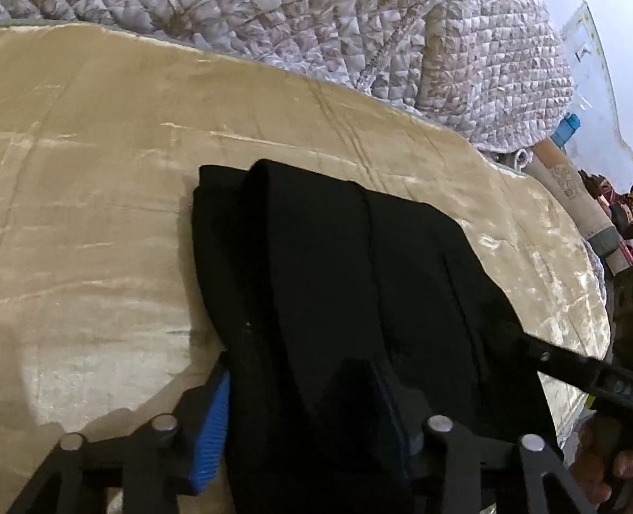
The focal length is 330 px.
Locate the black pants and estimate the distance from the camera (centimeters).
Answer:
(358, 281), 15.2 centimeters

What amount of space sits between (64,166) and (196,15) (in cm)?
28.0

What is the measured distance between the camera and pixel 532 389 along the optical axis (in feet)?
0.47

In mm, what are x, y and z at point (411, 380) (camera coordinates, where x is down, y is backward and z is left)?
(54, -133, -43)

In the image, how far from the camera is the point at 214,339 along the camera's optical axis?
0.12 meters

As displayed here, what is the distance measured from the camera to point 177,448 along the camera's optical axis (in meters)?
0.06

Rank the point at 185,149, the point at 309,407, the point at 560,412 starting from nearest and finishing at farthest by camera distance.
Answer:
the point at 309,407 → the point at 185,149 → the point at 560,412

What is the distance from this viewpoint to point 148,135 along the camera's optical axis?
0.17 m

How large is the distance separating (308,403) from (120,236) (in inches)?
4.15

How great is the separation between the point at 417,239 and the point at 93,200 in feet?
0.58

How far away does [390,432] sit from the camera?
0.256 feet

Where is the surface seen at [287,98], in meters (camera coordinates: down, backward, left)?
(-0.157, -0.295, 0.027)

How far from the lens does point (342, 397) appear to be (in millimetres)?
118

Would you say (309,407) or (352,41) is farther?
(352,41)

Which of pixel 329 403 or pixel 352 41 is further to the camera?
pixel 352 41

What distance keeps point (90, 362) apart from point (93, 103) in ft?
0.57

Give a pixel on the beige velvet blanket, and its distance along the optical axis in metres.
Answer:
(39,207), 0.109 metres

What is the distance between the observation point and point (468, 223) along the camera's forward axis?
1.052 feet

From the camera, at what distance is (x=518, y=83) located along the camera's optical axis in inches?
23.46
